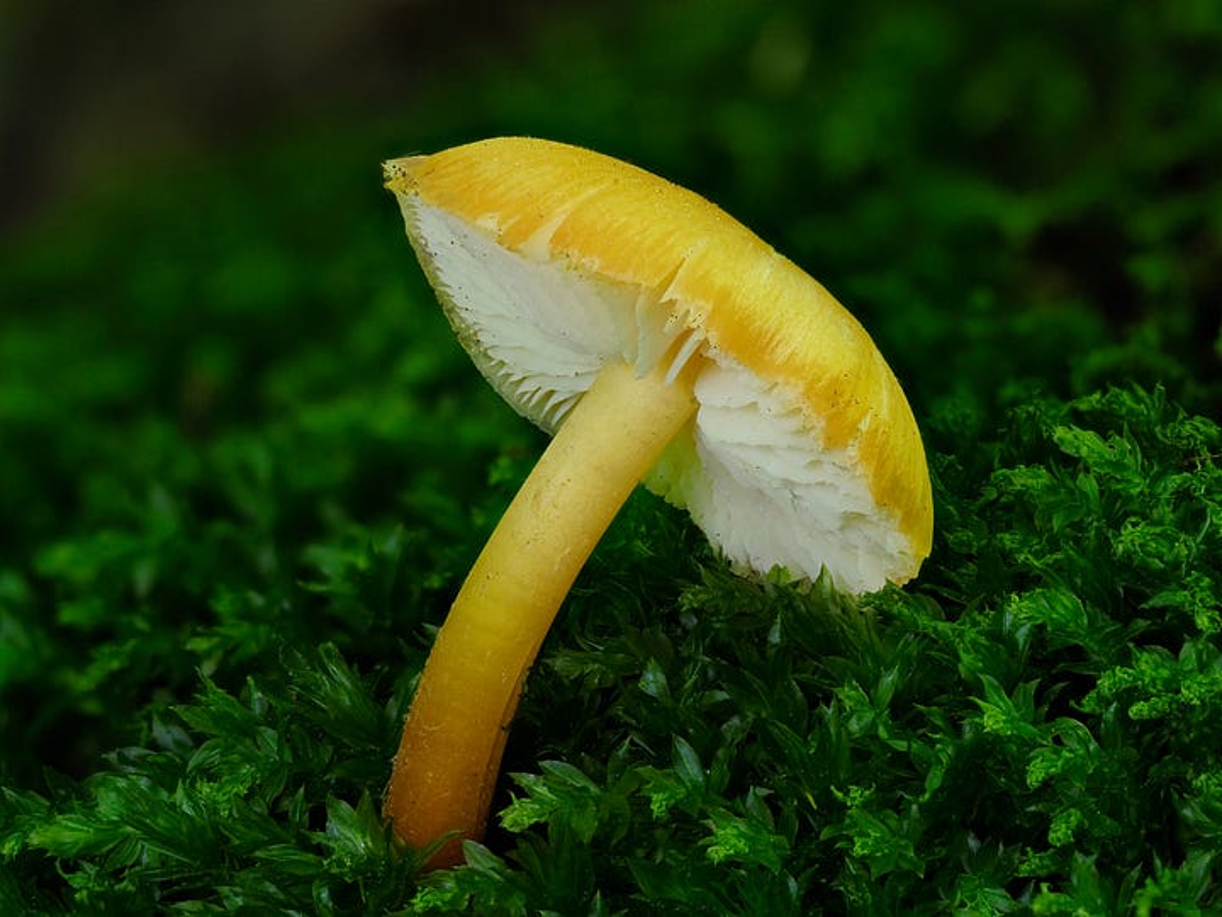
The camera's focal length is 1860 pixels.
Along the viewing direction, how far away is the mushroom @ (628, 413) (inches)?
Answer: 4.4 inches
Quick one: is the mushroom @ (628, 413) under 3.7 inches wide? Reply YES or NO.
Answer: YES
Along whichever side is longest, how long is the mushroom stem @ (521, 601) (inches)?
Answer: 1.3 inches
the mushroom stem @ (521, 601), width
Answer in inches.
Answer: 0.2 inches
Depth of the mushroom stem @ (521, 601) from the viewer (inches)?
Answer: 4.4 inches
